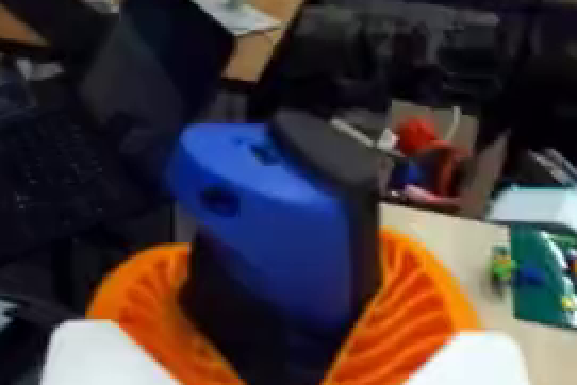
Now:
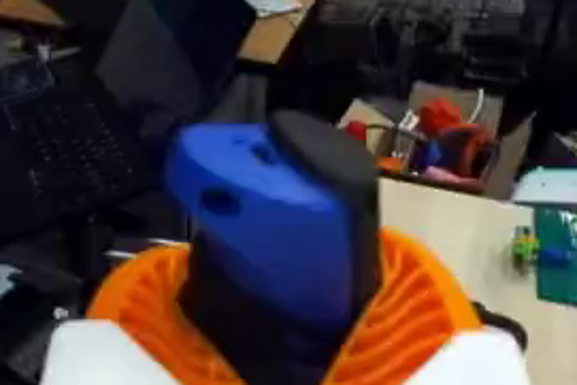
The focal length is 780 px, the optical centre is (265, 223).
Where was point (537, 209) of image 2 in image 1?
[513, 228]
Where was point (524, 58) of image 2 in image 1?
[499, 72]
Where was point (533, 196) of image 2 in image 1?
[508, 215]
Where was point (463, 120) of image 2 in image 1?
[440, 138]
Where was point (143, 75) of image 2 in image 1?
[126, 99]
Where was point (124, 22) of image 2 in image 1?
[107, 46]
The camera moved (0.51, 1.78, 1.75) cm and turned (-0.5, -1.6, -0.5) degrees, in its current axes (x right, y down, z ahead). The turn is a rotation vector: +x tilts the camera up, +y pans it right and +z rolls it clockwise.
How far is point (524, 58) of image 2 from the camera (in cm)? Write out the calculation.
Match in image 1: (499, 72)
Lens distortion: small
Without the rotation = (499, 72) rotated by (0.5, 1.6, 0.5) degrees = (525, 66)
Parallax in y = 66 - 58 = 8 px, too small to triangulate
Depth ≈ 296.5 cm
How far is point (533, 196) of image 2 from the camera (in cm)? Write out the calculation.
Match in image 1: (508, 215)
Lens distortion: small
Without the rotation = (508, 215) rotated by (0.5, 1.6, 0.5) degrees = (532, 210)
Parallax in y = 210 - 196 = 14 px
Pixels from centre = 210 - 223 = -13 px
Depth = (focal length * move down - pixels from centre * move ahead) / parallax = (780 * 1.78 - (-13) * 1.75) / 14 = (1388.4 - (-22.75)) / 14 = 1411.15 / 14 = 100.8 cm
